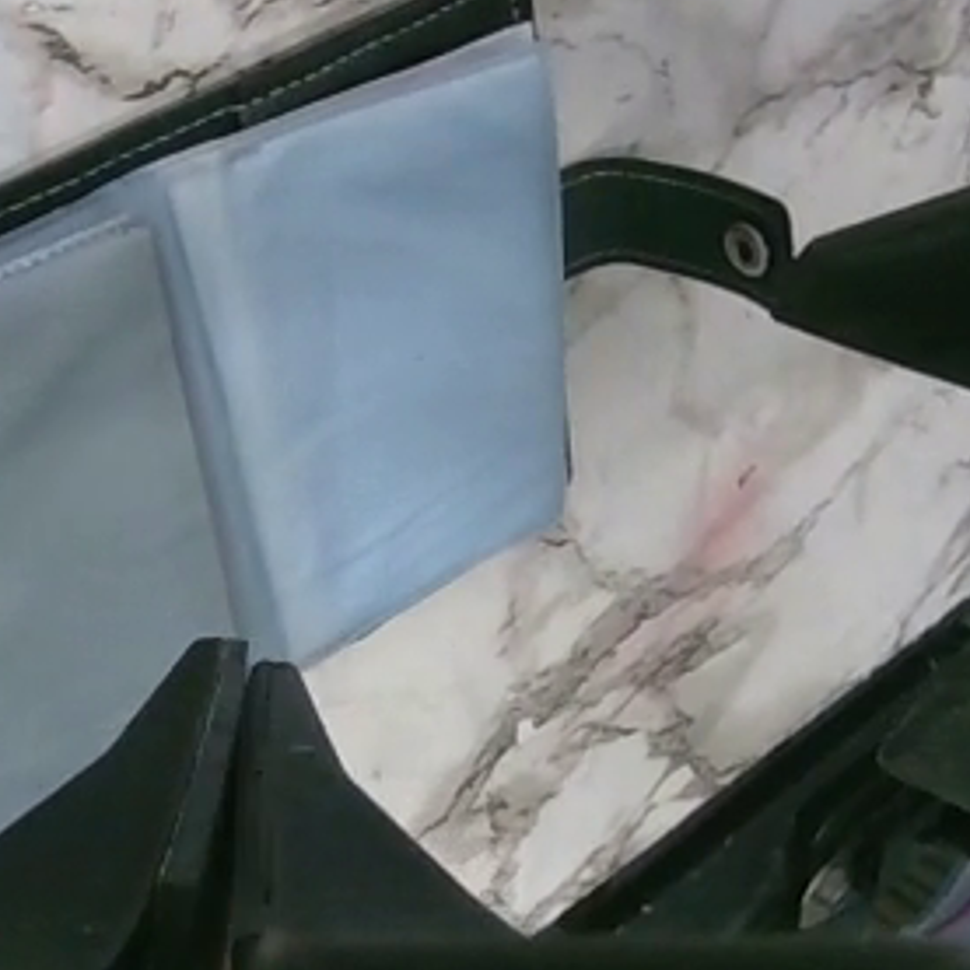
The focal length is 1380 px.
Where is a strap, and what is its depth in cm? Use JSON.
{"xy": [653, 215], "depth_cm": 24.4}
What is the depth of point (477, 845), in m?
0.318
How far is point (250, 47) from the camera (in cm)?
19.3
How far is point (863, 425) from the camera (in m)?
0.359
